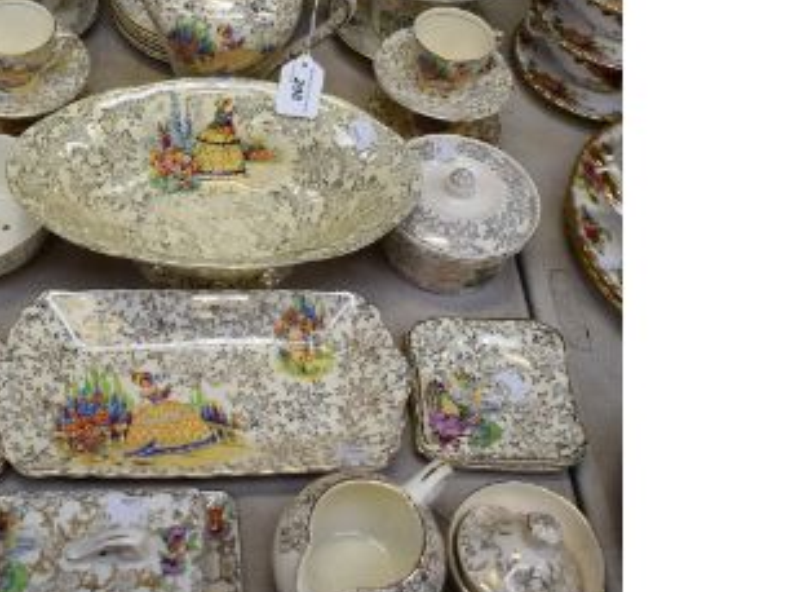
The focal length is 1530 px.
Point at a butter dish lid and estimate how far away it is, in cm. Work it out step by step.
Location: (99, 554)
Edges: (6, 559), (202, 546)
Span in the image = sqrt((202 - 6)**2 + (559 - 546)**2) = 196 px
Actual span ~ 13.0 cm
Distance from the camera = focal length * actual span / span in the image = 1530 * 13.0 / 196 = 101.5 cm
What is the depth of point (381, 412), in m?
1.144
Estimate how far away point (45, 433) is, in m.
1.132
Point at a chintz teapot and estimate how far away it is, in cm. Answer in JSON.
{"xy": [231, 6], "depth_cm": 126.1}
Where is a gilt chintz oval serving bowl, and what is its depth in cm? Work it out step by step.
Location: (215, 177)
Edges: (9, 166), (417, 187)
Span in the image = sqrt((417 - 9)**2 + (187 - 166)**2) = 409 px
Actual span ~ 33.4 cm
Distance from the camera = focal length * actual span / span in the image = 1530 * 33.4 / 409 = 124.9 cm
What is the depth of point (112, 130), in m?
1.260
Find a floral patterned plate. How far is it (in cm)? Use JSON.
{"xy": [200, 383], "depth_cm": 118.0}
